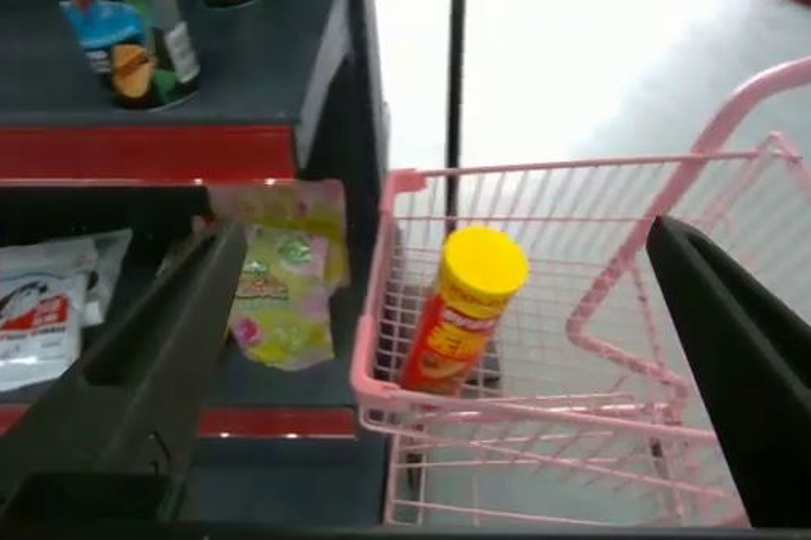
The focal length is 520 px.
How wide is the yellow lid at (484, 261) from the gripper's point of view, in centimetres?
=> 6.7 centimetres
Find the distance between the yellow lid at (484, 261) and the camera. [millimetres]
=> 407 millimetres
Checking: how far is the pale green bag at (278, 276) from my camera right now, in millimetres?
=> 608 millimetres
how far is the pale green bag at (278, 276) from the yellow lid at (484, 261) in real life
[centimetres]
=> 29.1 centimetres
